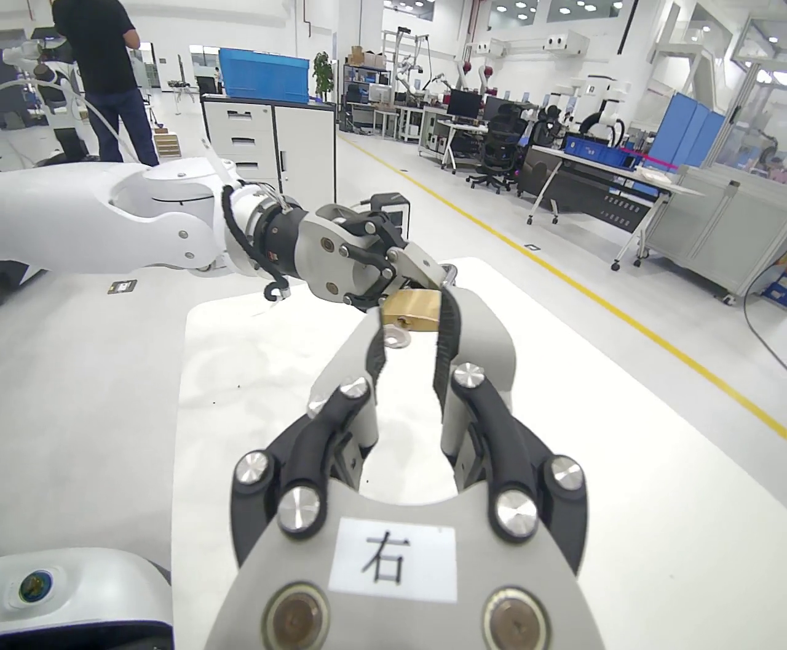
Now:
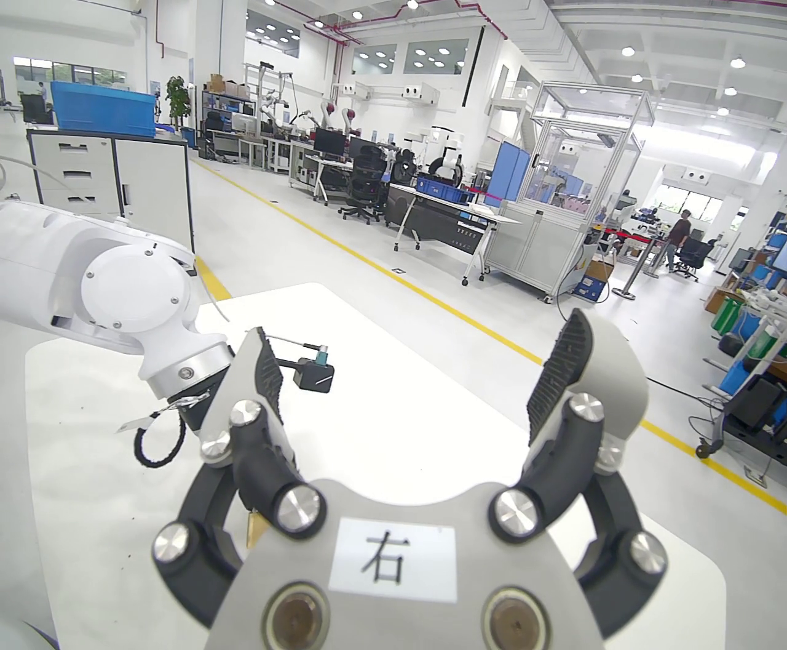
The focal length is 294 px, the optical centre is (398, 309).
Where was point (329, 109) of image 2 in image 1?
[466, 68]
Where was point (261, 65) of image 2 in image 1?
[398, 31]
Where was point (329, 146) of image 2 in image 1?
[463, 108]
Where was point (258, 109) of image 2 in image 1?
[393, 77]
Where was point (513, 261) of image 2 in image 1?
[684, 246]
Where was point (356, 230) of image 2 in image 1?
[484, 200]
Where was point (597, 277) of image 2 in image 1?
out of view
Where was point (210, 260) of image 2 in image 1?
hidden
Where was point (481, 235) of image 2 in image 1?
[647, 209]
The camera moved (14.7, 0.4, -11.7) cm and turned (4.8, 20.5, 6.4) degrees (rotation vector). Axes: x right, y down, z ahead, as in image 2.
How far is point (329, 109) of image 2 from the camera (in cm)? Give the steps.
In image 1: (466, 68)
Lens distortion: too large to triangulate
Depth ≈ 601.7 cm
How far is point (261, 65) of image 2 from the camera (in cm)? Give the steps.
In image 1: (398, 31)
Lens distortion: too large to triangulate
Depth ≈ 533.6 cm
